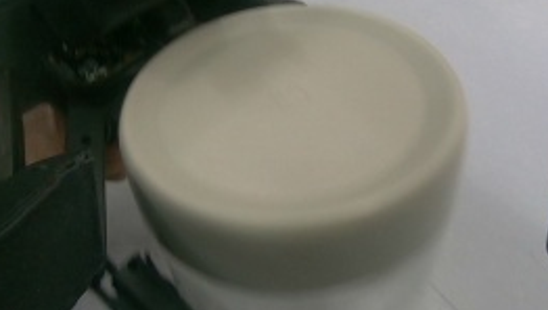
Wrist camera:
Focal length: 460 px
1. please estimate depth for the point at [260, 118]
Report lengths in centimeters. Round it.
around 10 centimeters
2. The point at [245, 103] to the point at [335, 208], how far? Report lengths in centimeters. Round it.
around 4 centimeters
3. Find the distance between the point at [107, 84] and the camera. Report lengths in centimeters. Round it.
around 13 centimeters
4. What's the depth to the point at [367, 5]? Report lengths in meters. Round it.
around 0.43 meters
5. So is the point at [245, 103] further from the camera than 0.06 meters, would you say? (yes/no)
yes
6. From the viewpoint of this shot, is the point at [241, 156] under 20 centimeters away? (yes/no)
yes
